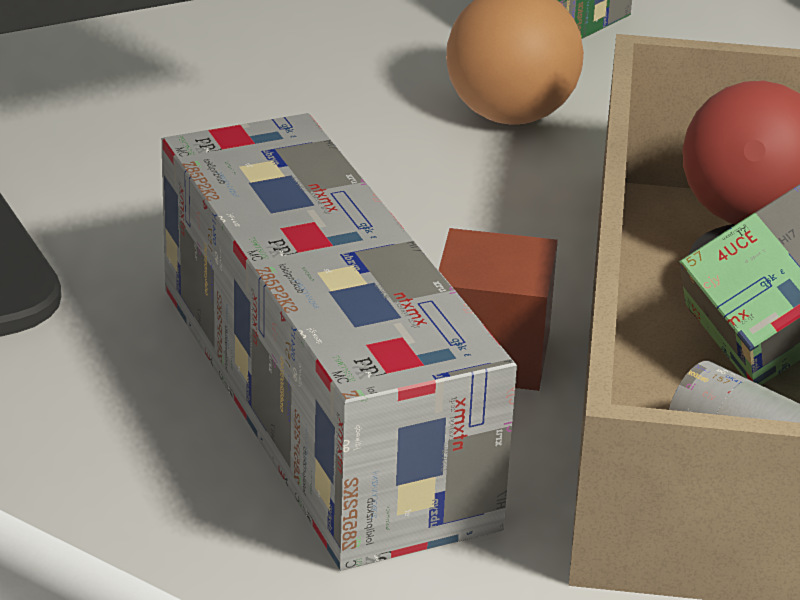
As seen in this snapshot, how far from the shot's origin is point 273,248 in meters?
0.83

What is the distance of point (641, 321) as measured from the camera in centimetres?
92.9

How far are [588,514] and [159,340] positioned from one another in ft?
0.74

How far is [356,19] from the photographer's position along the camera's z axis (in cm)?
117.3

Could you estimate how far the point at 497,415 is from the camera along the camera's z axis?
30.69 inches

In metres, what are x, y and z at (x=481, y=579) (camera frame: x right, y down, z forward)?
(0.029, 0.100, 0.788)

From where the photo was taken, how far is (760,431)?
2.434ft

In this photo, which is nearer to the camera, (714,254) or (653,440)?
(653,440)

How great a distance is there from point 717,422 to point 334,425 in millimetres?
132

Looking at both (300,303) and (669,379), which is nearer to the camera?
(300,303)

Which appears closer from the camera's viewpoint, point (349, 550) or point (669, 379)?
point (349, 550)

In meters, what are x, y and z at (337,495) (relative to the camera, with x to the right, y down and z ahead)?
(-0.022, 0.069, 0.774)

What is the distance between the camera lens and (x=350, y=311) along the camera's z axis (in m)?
0.80

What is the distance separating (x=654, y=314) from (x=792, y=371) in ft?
0.22

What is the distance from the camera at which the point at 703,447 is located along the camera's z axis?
747 mm

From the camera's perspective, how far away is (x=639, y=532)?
77.0 centimetres

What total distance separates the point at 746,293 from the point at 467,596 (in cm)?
17.7

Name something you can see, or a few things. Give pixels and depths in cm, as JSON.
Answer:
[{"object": "ball", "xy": [514, 58], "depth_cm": 103.5}]
